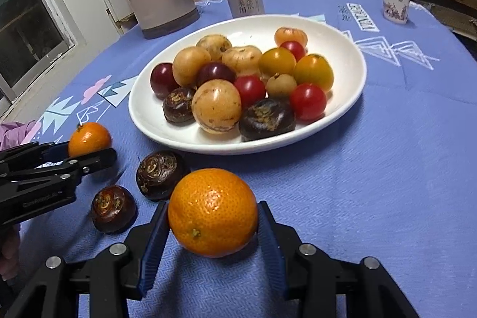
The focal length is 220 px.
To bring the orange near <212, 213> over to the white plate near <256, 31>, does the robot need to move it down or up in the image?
up
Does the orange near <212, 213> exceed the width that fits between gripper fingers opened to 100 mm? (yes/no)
no
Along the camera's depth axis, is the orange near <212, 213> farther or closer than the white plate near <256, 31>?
closer
